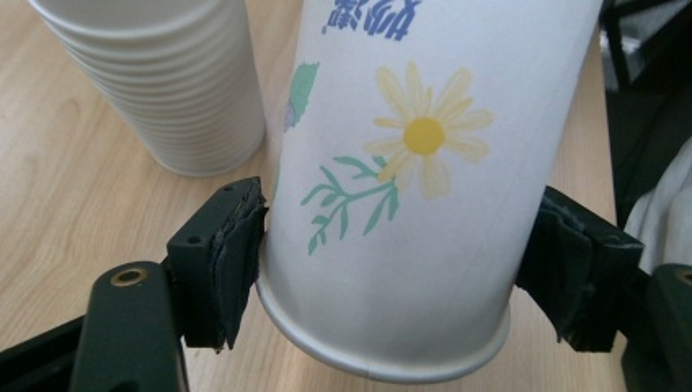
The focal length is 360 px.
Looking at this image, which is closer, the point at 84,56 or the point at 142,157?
the point at 84,56

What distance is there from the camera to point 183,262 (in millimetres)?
67

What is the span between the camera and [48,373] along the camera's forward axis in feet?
0.185

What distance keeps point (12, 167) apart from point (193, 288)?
0.208 m

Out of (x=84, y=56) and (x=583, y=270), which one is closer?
(x=583, y=270)

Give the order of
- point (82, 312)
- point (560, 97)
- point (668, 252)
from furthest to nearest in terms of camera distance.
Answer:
point (668, 252) → point (82, 312) → point (560, 97)

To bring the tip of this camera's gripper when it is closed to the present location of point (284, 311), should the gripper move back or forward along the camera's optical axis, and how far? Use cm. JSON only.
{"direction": "back", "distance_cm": 2.9}

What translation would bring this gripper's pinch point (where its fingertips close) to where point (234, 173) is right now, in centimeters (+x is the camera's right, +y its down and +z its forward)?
(-7.6, -1.5, 9.9)

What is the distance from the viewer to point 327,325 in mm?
77

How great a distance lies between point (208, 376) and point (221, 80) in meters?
0.137

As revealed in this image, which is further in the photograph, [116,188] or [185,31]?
[116,188]

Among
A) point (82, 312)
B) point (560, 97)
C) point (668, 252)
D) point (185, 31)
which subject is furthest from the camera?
point (668, 252)

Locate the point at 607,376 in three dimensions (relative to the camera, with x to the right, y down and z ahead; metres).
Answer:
(0.138, 0.095, 0.185)

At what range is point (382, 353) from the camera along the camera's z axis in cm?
7.6

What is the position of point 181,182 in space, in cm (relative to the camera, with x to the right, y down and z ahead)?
(-9.5, -0.8, 20.5)

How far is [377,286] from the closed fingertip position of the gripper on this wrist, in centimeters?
4.4

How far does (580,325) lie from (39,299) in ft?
0.740

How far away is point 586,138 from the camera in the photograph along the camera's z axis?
0.246 metres

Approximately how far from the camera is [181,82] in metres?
0.138

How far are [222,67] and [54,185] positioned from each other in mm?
132

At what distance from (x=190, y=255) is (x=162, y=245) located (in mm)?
142

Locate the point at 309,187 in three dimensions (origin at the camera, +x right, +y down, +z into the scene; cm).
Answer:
(-0.7, -0.2, 7.1)

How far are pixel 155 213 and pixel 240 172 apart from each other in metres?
0.051

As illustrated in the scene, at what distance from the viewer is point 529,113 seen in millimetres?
62

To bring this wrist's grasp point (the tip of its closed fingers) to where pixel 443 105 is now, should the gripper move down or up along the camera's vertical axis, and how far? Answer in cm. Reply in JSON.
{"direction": "up", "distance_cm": 1.8}

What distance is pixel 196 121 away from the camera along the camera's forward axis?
0.161 metres

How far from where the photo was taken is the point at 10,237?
7.24 inches
